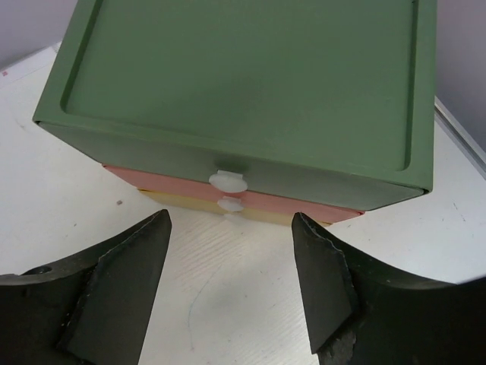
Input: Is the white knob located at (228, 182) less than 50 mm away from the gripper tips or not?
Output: Yes.
